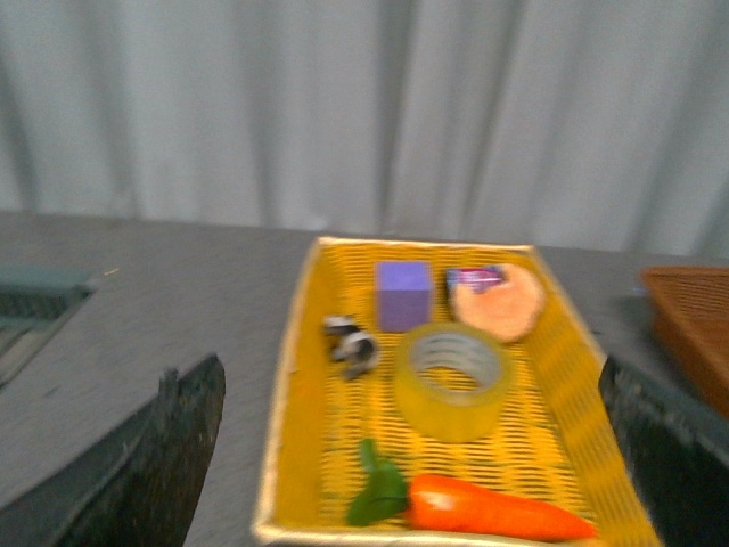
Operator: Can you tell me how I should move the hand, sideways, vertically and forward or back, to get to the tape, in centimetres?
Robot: My fingers reach the tape once I move 6.0 cm right, 22.5 cm down and 19.7 cm forward.
